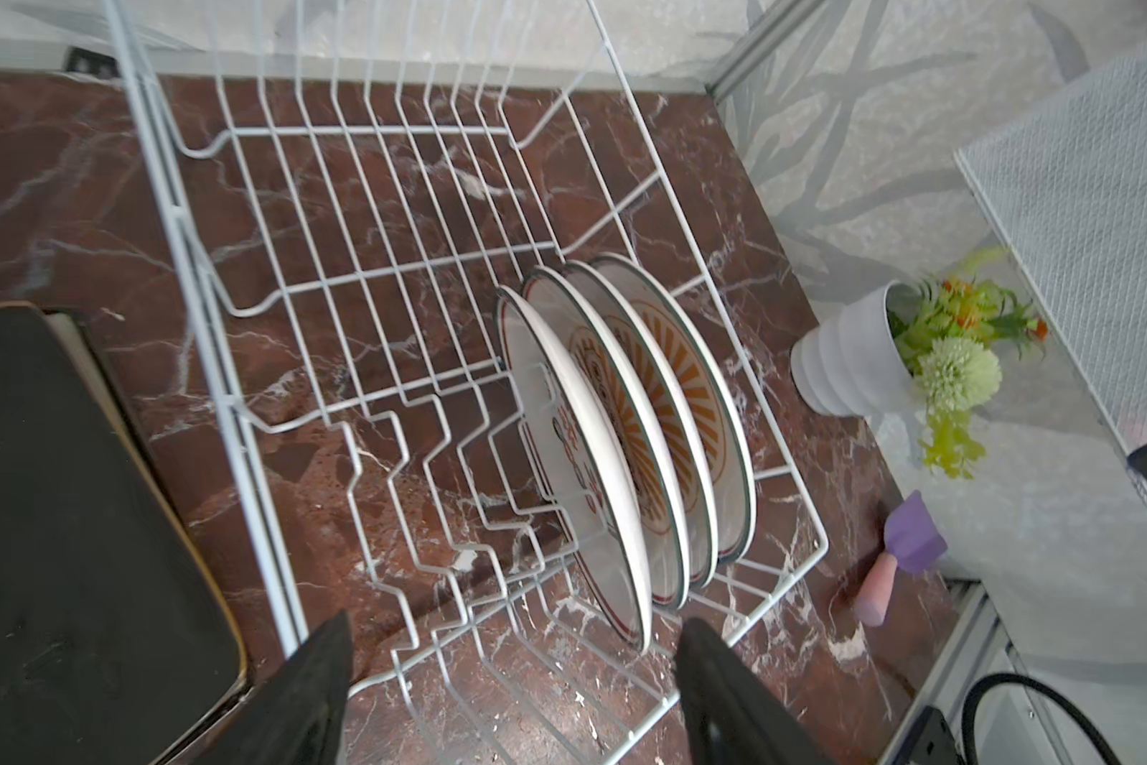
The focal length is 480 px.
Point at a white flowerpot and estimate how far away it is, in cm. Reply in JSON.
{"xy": [853, 377], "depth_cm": 50.8}
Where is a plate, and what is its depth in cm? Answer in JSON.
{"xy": [652, 302], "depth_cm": 24.6}
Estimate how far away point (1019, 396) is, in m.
0.559
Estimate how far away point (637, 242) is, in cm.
51.8
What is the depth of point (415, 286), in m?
0.379
